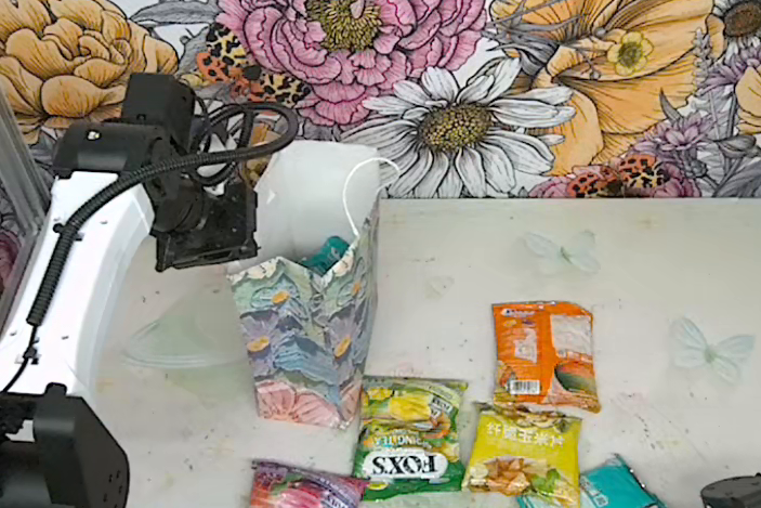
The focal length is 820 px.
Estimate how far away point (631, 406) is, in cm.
102.7
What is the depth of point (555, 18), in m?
1.041
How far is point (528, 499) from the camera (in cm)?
91.5
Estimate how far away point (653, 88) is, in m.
1.119
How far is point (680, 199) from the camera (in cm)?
127.9
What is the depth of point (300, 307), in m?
0.861
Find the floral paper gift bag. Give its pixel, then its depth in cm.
(304, 301), 84.8 cm
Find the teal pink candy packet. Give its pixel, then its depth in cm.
(317, 268), 82.0 cm
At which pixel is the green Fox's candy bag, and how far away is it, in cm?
(410, 429), 95.8 cm
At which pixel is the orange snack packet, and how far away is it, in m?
(545, 354), 1.026 m
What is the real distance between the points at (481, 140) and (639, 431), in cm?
46.4
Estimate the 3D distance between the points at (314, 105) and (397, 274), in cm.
26.2
